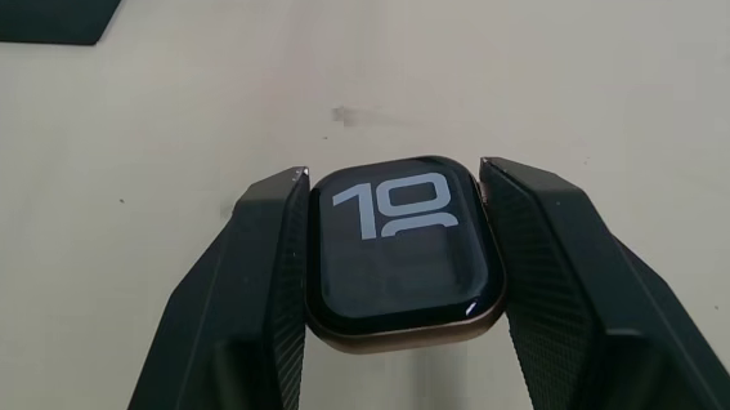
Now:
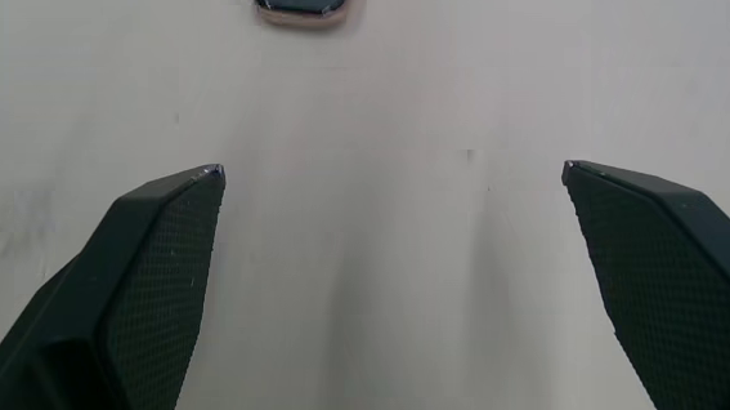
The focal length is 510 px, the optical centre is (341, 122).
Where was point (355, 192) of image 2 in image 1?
out of view
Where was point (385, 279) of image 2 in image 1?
out of view
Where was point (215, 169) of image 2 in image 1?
on the gripper
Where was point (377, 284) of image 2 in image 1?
out of view
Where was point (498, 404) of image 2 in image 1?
out of view
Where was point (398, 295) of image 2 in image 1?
out of view
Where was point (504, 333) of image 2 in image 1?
out of view
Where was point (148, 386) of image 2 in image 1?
on the gripper
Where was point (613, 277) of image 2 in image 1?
on the gripper
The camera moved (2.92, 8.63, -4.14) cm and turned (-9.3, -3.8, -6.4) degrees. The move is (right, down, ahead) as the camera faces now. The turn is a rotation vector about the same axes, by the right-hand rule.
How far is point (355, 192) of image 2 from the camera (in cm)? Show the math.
In image 1: out of view, so can't triangulate
Estimated depth ≈ 14.7 cm
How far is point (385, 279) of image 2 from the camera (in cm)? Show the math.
In image 1: out of view, so can't triangulate
Estimated depth ≈ 13.5 cm
